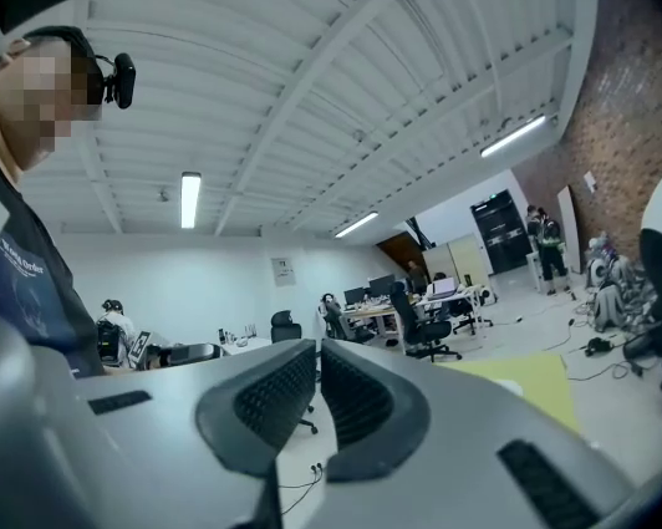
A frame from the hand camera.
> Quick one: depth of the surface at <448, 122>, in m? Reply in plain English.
In camera coordinates, the surface at <448, 122> has a depth of 1.97 m.
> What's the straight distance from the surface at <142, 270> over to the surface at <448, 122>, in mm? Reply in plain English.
distance from the surface at <142, 270> to the surface at <448, 122> is roughly 5090 mm
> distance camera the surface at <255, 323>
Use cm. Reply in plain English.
The distance from the camera to the surface at <255, 323> is 321 cm.
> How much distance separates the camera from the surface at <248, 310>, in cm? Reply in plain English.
The surface at <248, 310> is at a depth of 319 cm.
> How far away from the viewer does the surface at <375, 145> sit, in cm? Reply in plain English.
In camera coordinates, the surface at <375, 145> has a depth of 224 cm.
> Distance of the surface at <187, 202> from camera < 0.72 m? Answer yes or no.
No.
